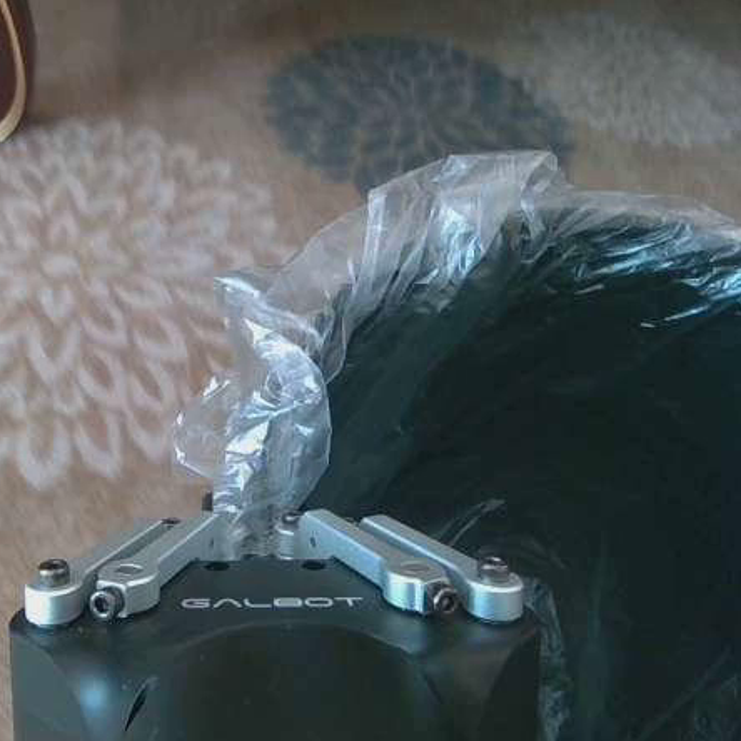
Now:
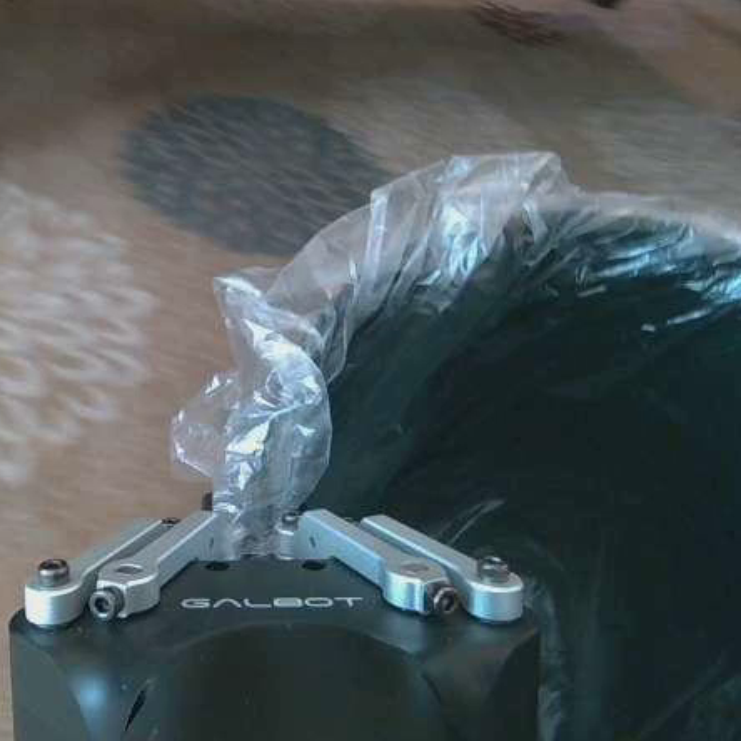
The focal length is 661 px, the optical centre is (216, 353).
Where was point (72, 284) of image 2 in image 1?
[216, 238]
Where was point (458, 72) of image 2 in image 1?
[649, 7]
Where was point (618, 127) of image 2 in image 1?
out of view
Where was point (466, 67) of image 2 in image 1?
[659, 1]
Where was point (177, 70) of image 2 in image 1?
[323, 9]
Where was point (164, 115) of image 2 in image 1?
[310, 57]
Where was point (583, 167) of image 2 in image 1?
out of view
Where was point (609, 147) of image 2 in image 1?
out of view
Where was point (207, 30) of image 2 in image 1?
out of view
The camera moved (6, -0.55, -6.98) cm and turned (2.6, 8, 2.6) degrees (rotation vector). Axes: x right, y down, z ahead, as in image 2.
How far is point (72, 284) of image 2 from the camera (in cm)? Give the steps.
In image 1: (216, 238)
Lens distortion: small
Corrected for the turn = (216, 238) rotated by (-2.6, -8, -2.6) degrees = (119, 270)
Disparity in x = 119 - 72 = 47 px
Pixels from centre = 119 - 216 = -97 px
Depth = (focal length · move right - pixels from centre · move ahead) / disparity = (661 · 6 - (-97) · (-6.98)) / 47 = (3966 - 677.06) / 47 = 3288.94 / 47 = 70.0 cm
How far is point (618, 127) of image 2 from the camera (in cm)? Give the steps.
In image 1: out of view, so can't triangulate
Depth by eye ≈ 113.7 cm
